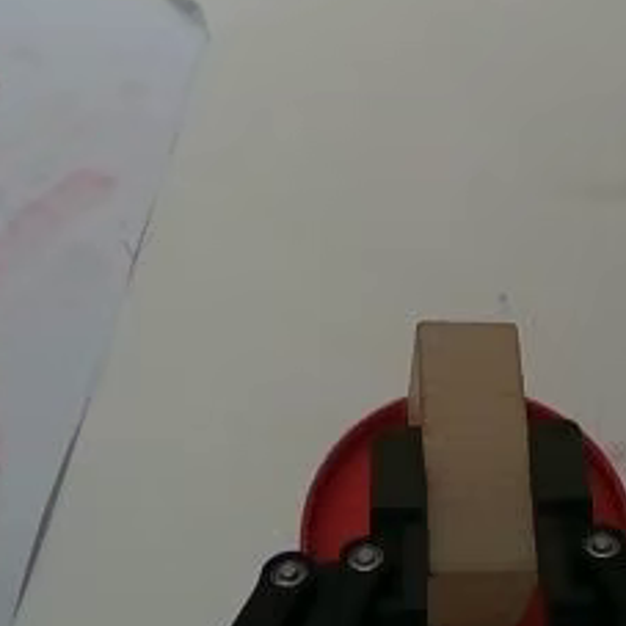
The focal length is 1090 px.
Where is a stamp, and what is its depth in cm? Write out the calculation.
Pixel: (475, 467)
Edges: (424, 480), (529, 472)
Size in the image = √((529 − 424)² + (480 − 472)²) = 105 px
True size ≈ 1.6 cm
Distance = focal length × true size ÷ size in the image = 1090 × 1.6 ÷ 105 = 16.6 cm
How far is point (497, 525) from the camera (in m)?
0.157
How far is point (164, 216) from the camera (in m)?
0.273
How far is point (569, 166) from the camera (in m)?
0.292
